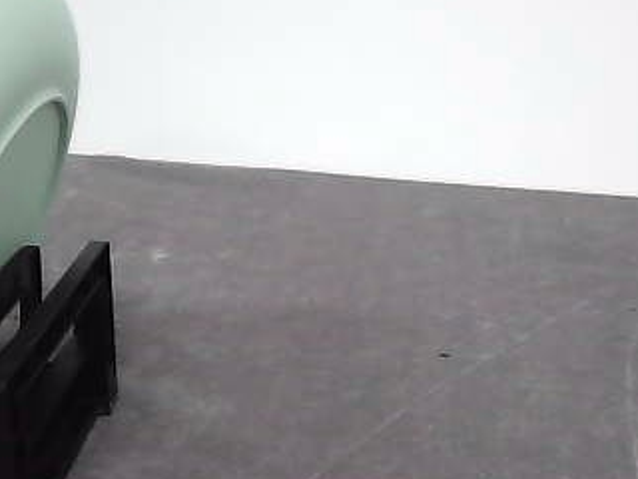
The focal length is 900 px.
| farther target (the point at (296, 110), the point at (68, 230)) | The point at (296, 110). |
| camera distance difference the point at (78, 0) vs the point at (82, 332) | 32.8 centimetres. |
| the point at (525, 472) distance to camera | 37.2 centimetres. |
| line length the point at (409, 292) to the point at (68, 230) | 22.2 centimetres. |
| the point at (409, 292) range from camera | 53.0 centimetres. |
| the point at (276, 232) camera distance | 60.2 centimetres. |
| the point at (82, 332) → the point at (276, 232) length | 25.2 centimetres. |
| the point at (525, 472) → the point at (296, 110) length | 40.9 centimetres. |
